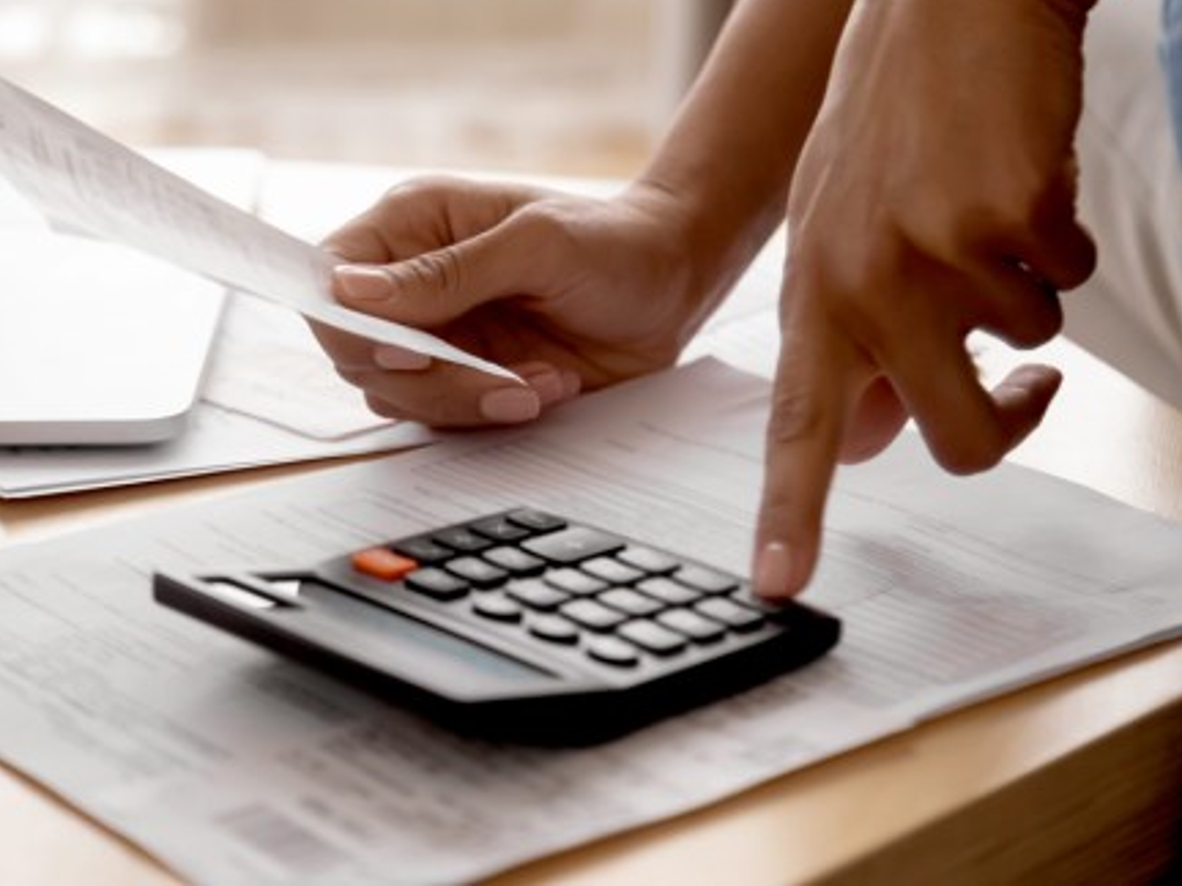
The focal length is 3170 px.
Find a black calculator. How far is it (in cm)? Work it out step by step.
Position in the image: (521, 624)
Edge pixels: (154, 592), (833, 641)
Size in pixels = √((833 - 154)² + (641 - 592)²) = 681 px
Real size ≈ 14.0 cm
Depth = focal length × real size / size in pixels = 3170 × 14.0 / 681 = 65.2 cm
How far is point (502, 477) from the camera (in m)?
0.79
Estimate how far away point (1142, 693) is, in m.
0.66
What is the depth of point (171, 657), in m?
0.67
